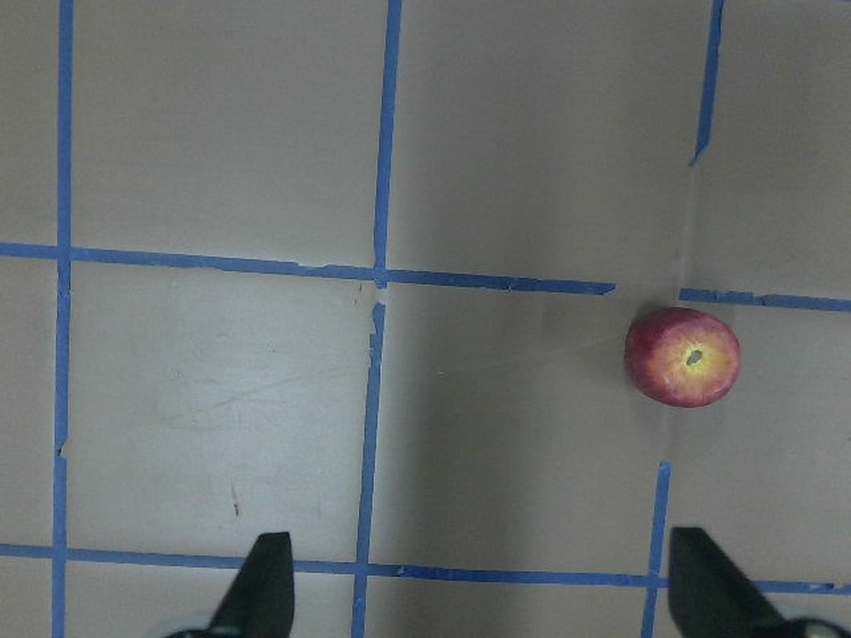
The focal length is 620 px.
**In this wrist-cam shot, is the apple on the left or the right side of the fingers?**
right

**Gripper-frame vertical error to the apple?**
5 mm up

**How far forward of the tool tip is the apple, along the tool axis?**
about 272 mm

